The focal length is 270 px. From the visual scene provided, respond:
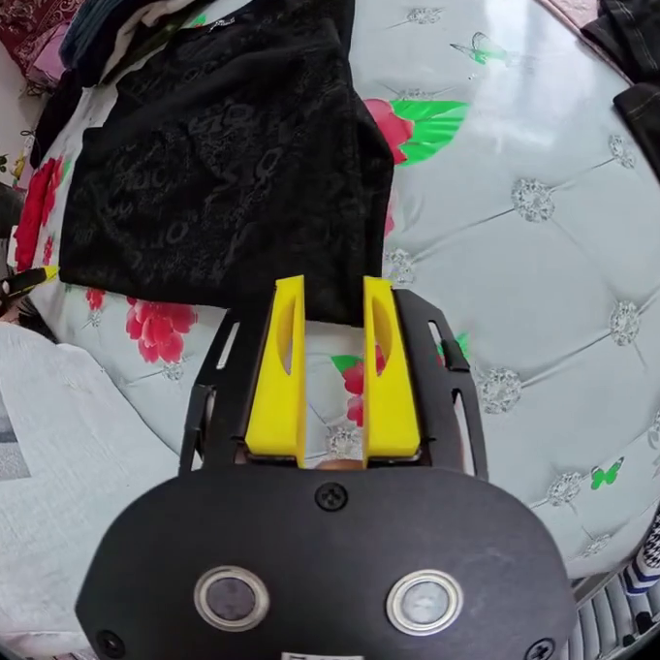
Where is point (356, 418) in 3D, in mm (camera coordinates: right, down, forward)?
(20, 68, 207)

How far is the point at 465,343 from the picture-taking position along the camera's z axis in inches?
7.01

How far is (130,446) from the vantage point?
31.2 centimetres

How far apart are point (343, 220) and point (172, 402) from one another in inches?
10.30

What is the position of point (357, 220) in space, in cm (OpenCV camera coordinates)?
(1.9, -7.6, 17.8)

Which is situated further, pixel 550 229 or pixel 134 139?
pixel 134 139

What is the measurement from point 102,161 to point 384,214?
0.471 m

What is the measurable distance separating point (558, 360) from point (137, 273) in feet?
1.367

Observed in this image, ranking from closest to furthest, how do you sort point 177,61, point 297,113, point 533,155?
point 533,155, point 297,113, point 177,61

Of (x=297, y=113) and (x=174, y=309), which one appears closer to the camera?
(x=297, y=113)

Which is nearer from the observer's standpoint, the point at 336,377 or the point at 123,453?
the point at 336,377

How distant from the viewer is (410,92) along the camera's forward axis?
0.167 metres

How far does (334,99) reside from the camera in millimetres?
169

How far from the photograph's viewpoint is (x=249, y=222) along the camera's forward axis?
0.711 ft

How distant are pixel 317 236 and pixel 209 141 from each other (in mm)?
176

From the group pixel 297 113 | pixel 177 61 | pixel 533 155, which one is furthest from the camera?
pixel 177 61

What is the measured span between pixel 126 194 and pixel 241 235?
0.735 feet

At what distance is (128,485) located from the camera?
0.327 metres

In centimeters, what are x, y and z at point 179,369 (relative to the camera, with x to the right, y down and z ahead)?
(-15.8, 4.6, 26.4)

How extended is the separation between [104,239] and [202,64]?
290 millimetres

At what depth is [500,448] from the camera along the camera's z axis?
0.175 meters

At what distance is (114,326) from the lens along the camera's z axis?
0.305 metres

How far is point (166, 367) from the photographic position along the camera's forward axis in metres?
0.271
